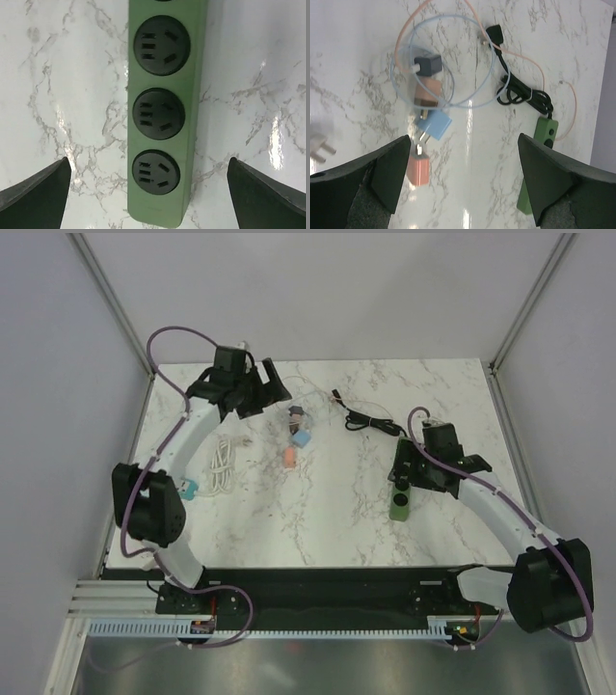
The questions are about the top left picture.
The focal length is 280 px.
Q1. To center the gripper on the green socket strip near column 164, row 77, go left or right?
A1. right

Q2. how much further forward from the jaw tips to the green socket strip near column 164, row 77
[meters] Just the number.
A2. 0.060

